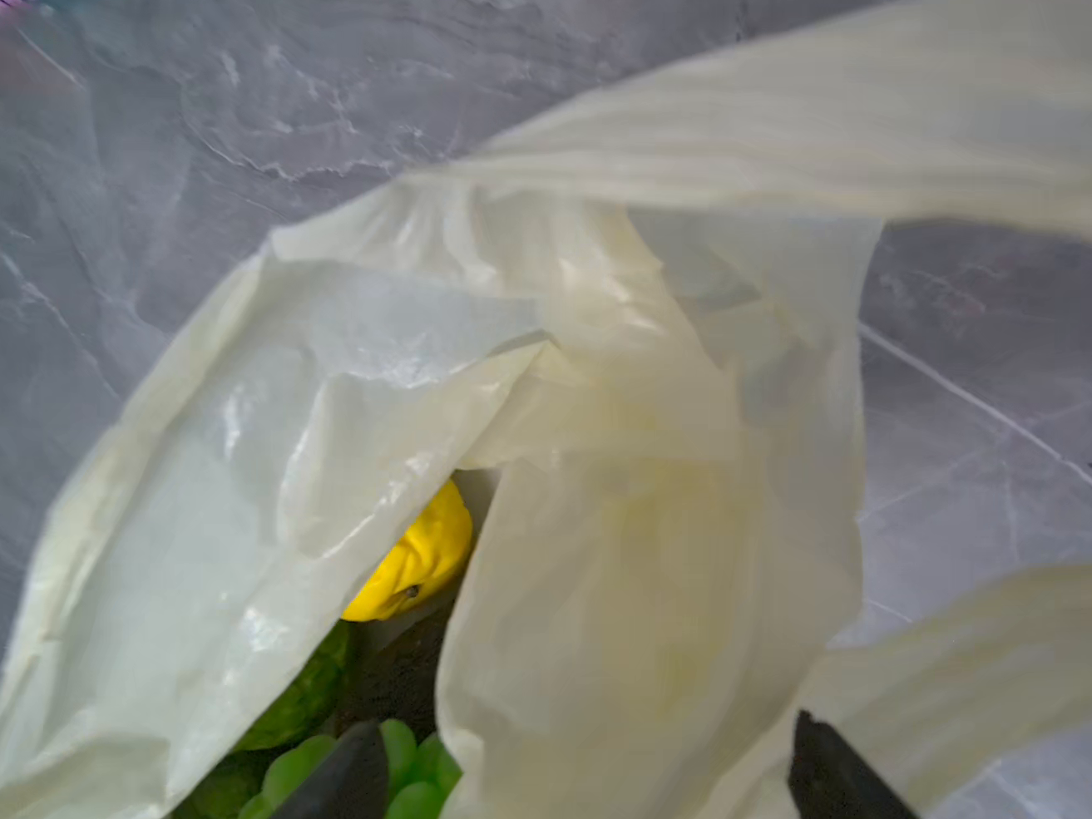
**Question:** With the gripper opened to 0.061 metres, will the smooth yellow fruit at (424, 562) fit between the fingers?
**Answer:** yes

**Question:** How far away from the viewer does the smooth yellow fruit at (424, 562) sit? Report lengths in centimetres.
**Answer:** 22.2 centimetres

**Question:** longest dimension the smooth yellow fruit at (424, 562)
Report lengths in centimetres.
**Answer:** 5.5 centimetres

